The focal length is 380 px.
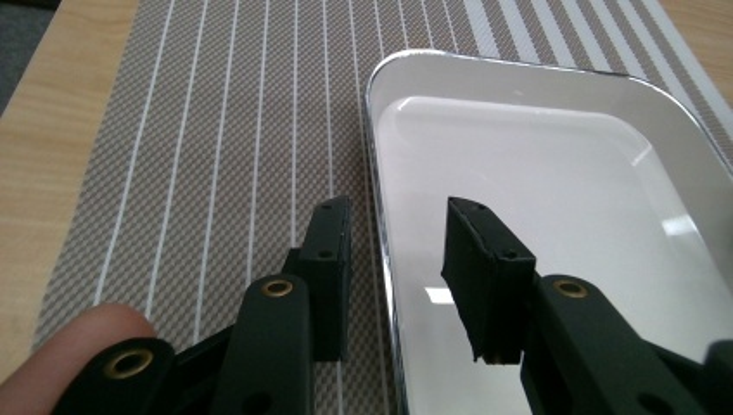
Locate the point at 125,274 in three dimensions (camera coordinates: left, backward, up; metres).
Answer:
(0.067, -0.104, -0.019)

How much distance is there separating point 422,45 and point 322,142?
76 mm

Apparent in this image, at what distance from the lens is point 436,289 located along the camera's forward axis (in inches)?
4.79

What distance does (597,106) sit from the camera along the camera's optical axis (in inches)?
6.91

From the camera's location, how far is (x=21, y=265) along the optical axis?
0.10m

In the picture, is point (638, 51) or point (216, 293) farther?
point (638, 51)

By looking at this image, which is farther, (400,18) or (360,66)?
(400,18)

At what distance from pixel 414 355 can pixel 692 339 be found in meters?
0.10

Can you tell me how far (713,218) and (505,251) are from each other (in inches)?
5.55

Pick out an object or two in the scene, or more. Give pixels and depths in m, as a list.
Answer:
- tray (536,156): 0.159 m
- mat (216,130): 0.131 m

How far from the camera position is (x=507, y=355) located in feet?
0.25

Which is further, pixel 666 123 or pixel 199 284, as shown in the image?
pixel 666 123

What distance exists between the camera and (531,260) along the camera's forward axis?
0.07m

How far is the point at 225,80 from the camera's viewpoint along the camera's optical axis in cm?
14.2

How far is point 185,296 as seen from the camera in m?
0.10

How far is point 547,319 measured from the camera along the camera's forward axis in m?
0.06

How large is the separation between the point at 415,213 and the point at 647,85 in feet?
0.41

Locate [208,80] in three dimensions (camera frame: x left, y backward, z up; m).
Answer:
(0.059, -0.140, 0.048)
